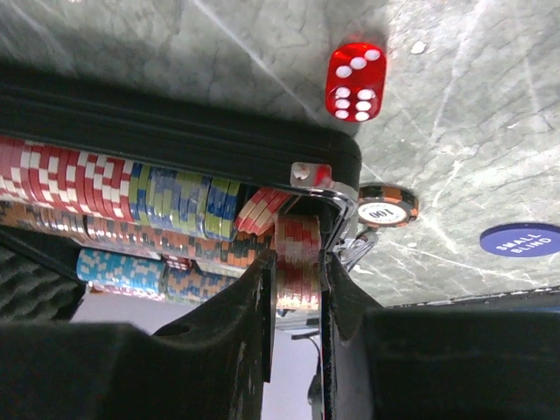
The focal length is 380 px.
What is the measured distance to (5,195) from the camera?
159 mm

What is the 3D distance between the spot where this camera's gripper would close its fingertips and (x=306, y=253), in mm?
2

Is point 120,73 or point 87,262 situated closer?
point 120,73

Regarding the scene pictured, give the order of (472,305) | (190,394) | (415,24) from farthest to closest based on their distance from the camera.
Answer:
(472,305), (415,24), (190,394)

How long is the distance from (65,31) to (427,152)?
144 mm

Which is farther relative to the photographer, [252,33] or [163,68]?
[163,68]

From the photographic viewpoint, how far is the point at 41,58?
0.154m

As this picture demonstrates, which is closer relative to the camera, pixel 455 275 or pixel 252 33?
pixel 252 33

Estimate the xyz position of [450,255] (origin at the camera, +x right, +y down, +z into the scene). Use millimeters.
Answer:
(123, 33, 263)

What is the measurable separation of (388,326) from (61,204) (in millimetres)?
156

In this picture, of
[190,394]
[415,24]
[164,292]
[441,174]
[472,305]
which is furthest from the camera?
[472,305]

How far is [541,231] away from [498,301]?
0.590 ft

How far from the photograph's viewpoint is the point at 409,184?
185 mm

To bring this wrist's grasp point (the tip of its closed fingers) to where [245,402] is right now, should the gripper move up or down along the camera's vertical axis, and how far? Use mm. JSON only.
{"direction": "down", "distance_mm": 28}

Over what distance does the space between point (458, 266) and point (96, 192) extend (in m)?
0.250

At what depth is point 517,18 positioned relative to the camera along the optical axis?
96mm

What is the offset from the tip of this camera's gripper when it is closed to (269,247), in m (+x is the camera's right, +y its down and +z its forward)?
(-0.013, 0.000, 0.040)

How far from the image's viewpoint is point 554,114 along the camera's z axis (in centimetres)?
12.3

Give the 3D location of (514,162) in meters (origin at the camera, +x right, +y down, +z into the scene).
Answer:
(0.100, -0.020, 0.152)

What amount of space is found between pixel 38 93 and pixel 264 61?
83mm

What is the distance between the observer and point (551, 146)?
0.138 meters

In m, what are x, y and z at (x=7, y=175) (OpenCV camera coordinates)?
(-0.102, -0.013, 0.152)

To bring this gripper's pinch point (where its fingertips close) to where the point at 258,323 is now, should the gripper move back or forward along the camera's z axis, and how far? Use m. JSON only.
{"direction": "back", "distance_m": 0.040}

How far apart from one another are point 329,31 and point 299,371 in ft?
2.742

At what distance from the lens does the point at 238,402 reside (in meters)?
0.083

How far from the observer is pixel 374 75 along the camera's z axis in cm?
10.9

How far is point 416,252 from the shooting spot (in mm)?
271
